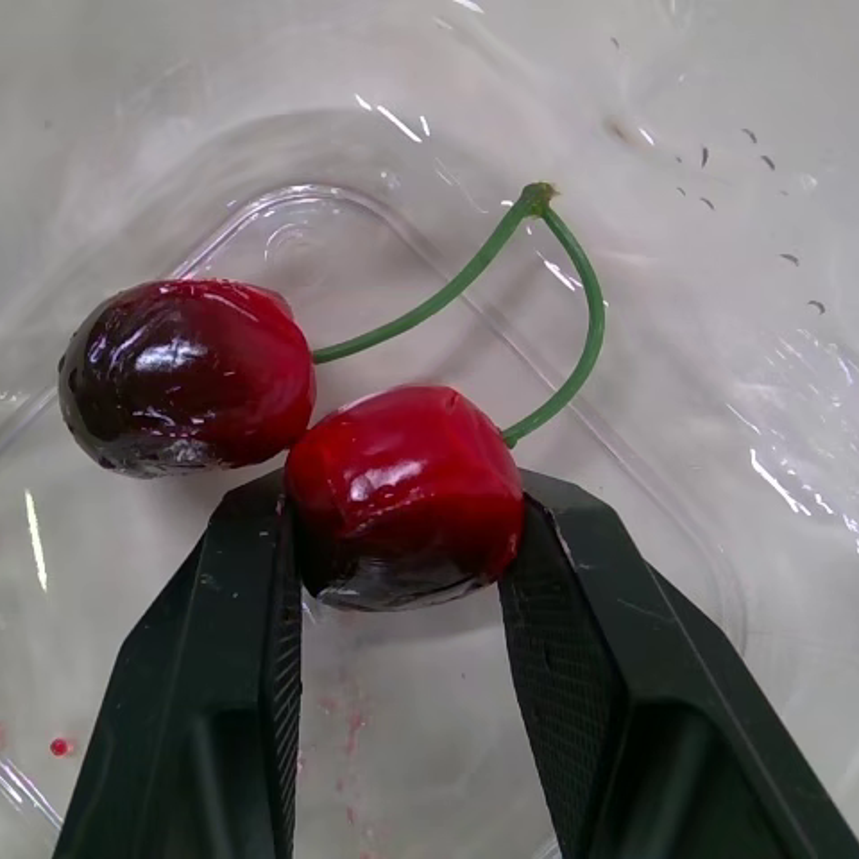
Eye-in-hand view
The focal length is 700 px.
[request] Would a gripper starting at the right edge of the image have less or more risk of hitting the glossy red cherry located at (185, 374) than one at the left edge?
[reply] less
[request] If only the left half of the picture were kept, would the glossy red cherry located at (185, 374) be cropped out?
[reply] no
